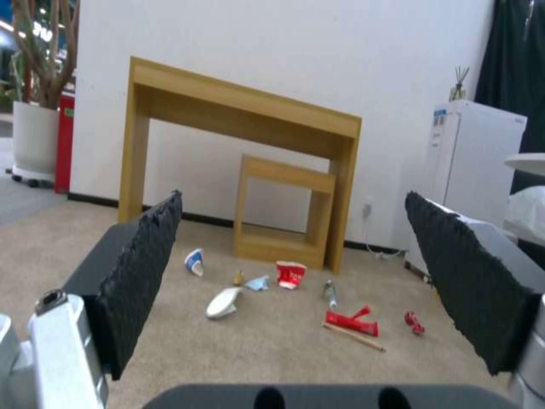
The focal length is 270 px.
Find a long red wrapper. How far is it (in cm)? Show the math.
Pixel: (343, 321)
Endpoints: (326, 316), (378, 329)
Size in pixels = √((378 − 326)² + (329 − 316)²) = 54 px
True size ≈ 22.4 cm
Distance from the camera = focal length × true size ÷ size in pixels = 270 × 22.4 ÷ 54 = 112.0 cm
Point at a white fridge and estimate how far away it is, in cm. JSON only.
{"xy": [466, 178], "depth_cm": 186.5}
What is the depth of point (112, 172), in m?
2.025
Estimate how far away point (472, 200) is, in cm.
188.8
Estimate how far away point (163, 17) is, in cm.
196.7
